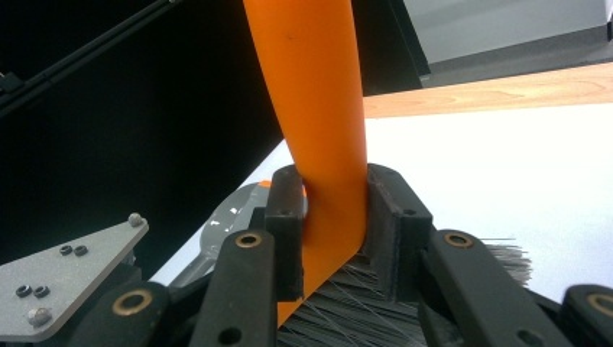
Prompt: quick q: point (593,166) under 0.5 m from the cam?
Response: yes

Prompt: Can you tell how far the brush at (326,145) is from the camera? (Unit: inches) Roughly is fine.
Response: 3 in

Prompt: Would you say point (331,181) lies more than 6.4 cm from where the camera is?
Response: yes

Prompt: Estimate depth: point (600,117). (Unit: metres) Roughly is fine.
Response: 0.26 m

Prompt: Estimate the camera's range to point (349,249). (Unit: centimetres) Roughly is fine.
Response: 10 cm

